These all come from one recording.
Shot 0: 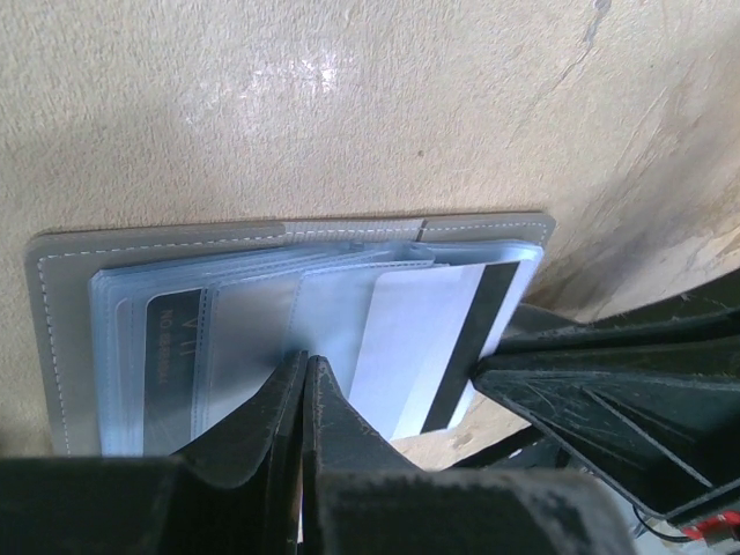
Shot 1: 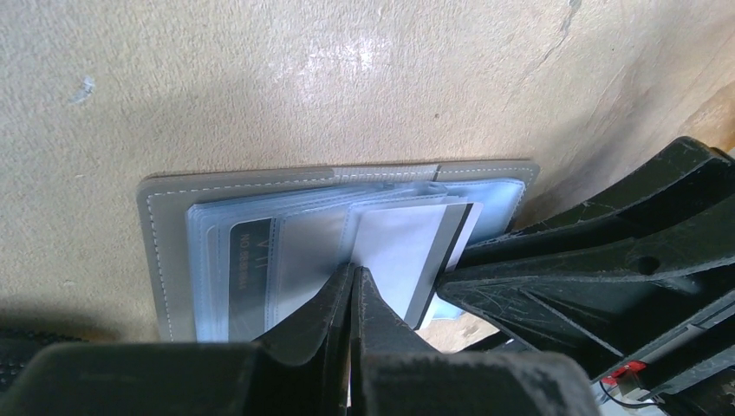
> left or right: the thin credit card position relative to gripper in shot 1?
left
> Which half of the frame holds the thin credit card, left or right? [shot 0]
left
